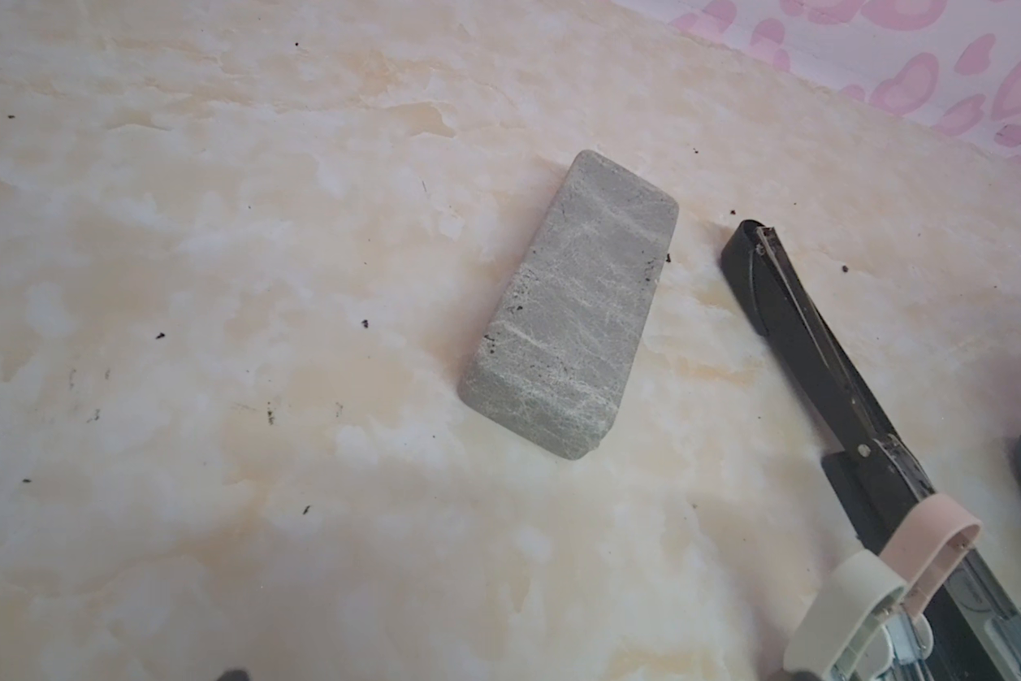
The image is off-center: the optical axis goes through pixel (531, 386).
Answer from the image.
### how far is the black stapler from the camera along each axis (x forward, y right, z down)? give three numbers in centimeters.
(28.5, 17.8, 2.8)

